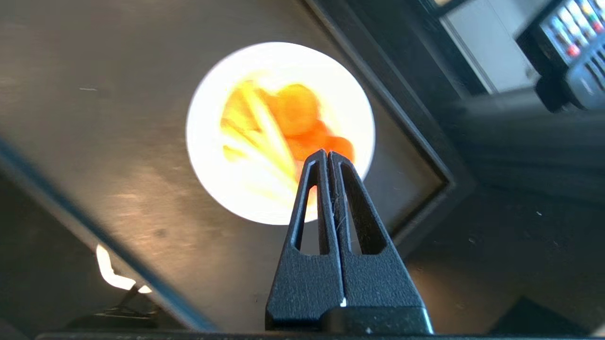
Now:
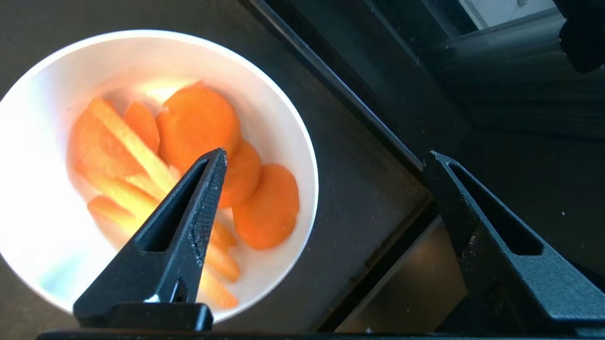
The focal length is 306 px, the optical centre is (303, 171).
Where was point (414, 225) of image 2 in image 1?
[424, 199]
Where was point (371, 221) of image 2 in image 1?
[394, 192]
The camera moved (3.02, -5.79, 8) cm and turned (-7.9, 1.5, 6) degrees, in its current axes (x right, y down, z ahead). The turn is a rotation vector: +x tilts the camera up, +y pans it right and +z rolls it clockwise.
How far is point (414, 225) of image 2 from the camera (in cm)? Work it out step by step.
Match in image 1: (424, 199)
Lens distortion: small
Without the rotation = (424, 199) rotated by (7.9, -1.5, -6) degrees = (415, 144)
Disparity in y = 144 − 225 = -81 px
Pixels from centre = 144 − 171 = -27 px
Depth = (focal length × move down − pixels from centre × move ahead) ÷ disparity = (306 × (-5.79) − (-27) × 8) ÷ (-81) = (-1771.74 − (-216)) ÷ (-81) = -1555.74 ÷ (-81) = 19.2 cm
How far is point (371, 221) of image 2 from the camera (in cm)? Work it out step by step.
Match in image 1: (394, 192)
Lens distortion: small
Without the rotation = (394, 192) rotated by (7.9, -1.5, -6) degrees = (385, 141)
Disparity in y = 141 − 221 = -80 px
Pixels from centre = 141 − 171 = -30 px
Depth = (focal length × move down − pixels from centre × move ahead) ÷ disparity = (306 × (-5.79) − (-30) × 8) ÷ (-80) = (-1771.74 − (-240)) ÷ (-80) = -1531.74 ÷ (-80) = 19.1 cm
